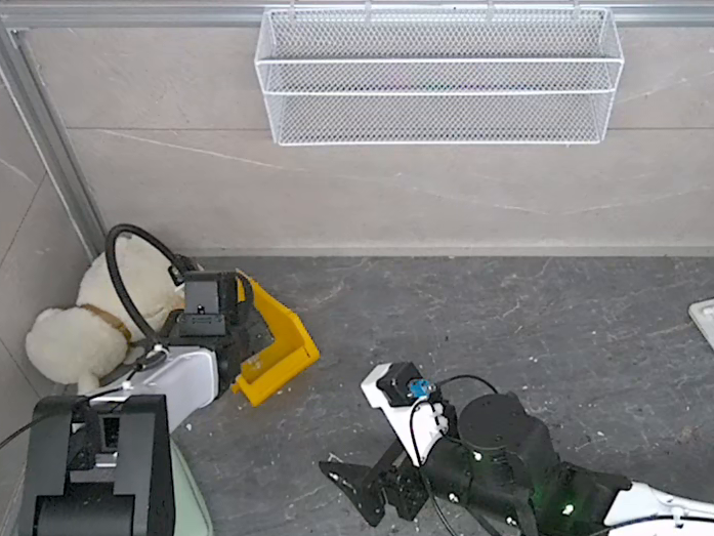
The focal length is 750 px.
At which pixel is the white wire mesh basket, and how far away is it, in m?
(335, 84), 0.905 m
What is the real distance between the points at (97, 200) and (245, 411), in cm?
44.6
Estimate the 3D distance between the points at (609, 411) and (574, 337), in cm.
13.4
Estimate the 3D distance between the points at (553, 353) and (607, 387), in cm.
9.4
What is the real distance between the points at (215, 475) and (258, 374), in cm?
14.5
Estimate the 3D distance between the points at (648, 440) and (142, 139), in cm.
84.2
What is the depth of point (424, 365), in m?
1.092
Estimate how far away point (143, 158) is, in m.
1.121
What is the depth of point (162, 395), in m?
0.568
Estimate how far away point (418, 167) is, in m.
1.151
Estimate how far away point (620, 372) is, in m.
1.090
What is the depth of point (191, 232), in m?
1.253
